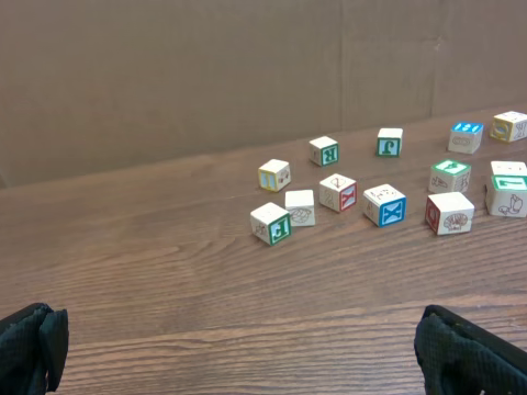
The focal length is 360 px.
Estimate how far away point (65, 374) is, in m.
0.287
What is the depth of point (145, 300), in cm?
34.4
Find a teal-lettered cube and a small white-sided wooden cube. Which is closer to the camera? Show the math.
Teal-lettered cube: at (388, 149), depth ≈ 49.7 cm
Small white-sided wooden cube: at (449, 206), depth ≈ 33.7 cm
Depths: 33.7 < 49.7
Closer: small white-sided wooden cube
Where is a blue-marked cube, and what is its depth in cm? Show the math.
Location: (383, 199)
Endpoints: (384, 184), (384, 226)
Apparent size = 226 − 184 = 42 px
True size ≈ 4.5 cm
Depth = focal length × true size ÷ apparent size = 360 × 4.5 ÷ 42 = 38.6 cm
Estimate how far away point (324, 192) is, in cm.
41.7
